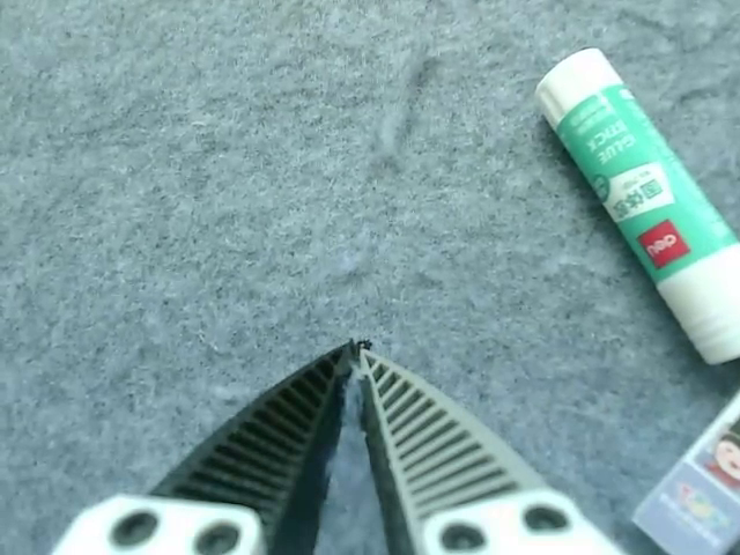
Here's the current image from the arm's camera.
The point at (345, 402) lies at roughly 12.1 cm from the camera.
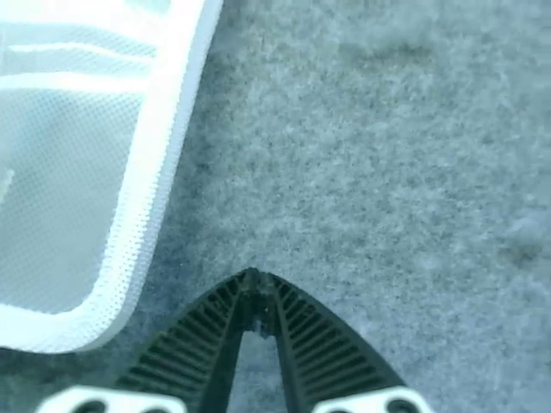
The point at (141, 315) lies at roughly 13.9 cm from the camera.
